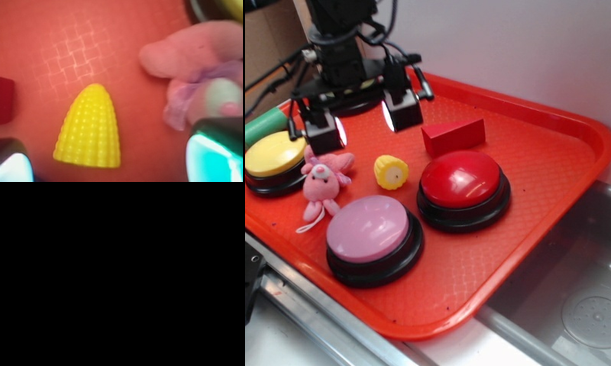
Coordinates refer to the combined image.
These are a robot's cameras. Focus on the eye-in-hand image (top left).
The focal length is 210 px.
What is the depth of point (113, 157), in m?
0.102
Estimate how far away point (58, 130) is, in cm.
12.5
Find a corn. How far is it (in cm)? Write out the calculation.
Position in the image: (89, 126)
Opposite edges: (86, 166), (91, 84)
Apparent size = √((91 - 86)² + (166 - 84)²) = 82 px
Physical size ≈ 4.2 cm
Depth = focal length · physical size / apparent size = 210 · 4.2 / 82 = 10.8 cm
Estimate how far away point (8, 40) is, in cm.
13.4
